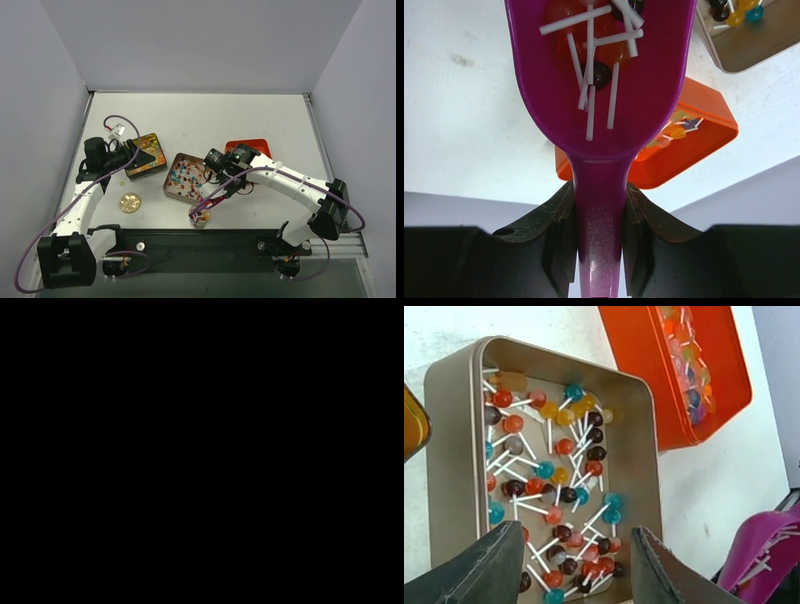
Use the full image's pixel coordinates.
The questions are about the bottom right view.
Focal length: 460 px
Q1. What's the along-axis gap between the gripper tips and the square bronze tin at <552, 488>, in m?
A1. 0.140m

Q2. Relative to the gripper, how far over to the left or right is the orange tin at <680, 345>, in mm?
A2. 106mm right

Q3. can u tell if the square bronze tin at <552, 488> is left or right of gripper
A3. left

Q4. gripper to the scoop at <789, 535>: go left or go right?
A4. right

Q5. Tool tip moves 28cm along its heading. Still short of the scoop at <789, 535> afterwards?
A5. no

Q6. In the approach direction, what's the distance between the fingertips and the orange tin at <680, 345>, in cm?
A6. 38.9cm

